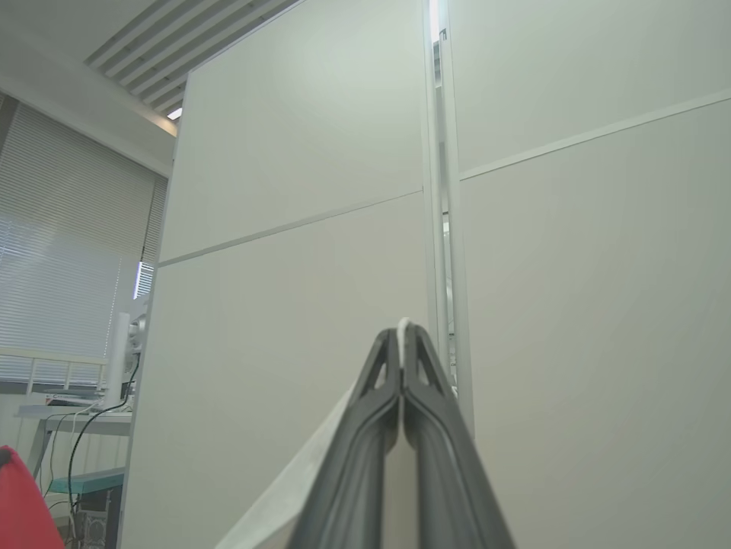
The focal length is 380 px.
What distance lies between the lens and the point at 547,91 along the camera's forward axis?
59.8 centimetres

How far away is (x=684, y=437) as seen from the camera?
39.0 centimetres

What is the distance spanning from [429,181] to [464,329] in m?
0.267

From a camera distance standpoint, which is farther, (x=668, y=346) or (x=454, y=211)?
(x=454, y=211)

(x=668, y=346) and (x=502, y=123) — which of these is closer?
(x=668, y=346)

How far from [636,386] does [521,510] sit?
8.49 inches

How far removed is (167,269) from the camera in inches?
38.80

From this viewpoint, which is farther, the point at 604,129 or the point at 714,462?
the point at 604,129

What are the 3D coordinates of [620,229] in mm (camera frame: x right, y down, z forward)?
(344, -61, 485)

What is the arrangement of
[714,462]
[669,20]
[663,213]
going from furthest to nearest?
[669,20]
[663,213]
[714,462]

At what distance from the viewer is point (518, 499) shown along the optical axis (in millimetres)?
453

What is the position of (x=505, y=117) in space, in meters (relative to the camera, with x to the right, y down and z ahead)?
(0.229, -0.258, 0.623)

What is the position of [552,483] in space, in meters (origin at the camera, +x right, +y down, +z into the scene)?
(0.239, 0.269, 0.442)

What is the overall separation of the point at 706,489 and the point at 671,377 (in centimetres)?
12.8

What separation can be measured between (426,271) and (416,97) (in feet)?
1.134

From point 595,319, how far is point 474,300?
0.552 ft

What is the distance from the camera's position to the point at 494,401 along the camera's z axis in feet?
1.662

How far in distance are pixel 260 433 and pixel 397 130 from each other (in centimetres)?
62.3

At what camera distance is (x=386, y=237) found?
0.673m

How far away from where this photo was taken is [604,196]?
1.660 ft

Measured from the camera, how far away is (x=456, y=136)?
26.05 inches

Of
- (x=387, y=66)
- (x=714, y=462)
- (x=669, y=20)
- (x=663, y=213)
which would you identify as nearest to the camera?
(x=714, y=462)

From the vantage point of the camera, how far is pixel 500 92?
0.641 metres
